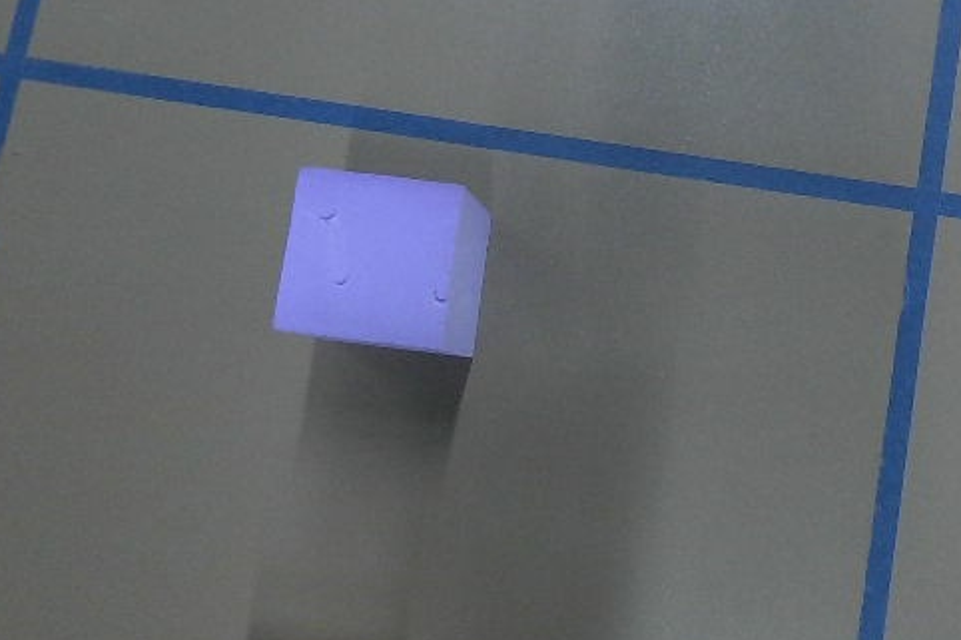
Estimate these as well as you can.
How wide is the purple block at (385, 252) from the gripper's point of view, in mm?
75 millimetres
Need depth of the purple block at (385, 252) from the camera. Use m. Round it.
0.33 metres
